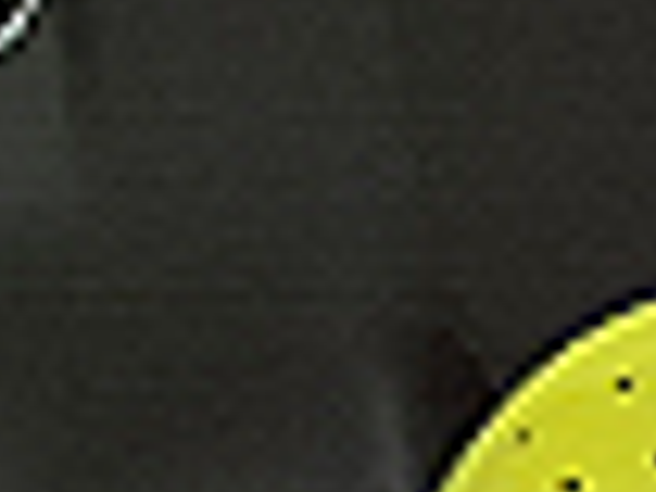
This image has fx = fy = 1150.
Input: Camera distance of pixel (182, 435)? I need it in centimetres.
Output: around 42.4 centimetres
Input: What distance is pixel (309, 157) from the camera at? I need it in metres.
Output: around 0.462 metres
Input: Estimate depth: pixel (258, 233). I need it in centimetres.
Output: around 45.0 centimetres
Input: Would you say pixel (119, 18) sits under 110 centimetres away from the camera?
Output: yep
